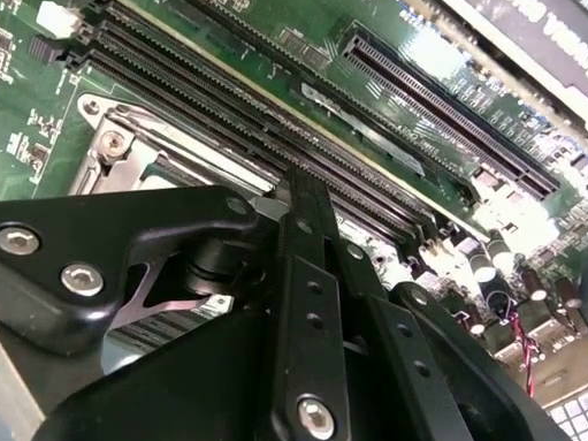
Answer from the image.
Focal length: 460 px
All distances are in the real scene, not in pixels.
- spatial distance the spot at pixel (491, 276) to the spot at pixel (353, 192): 6.8 cm.
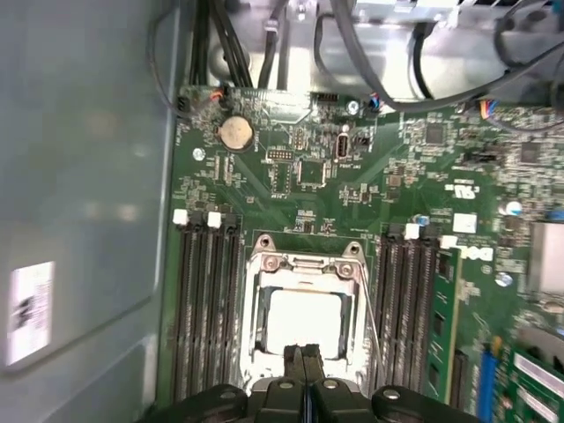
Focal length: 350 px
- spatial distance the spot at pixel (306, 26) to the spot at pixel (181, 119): 10.3 cm.
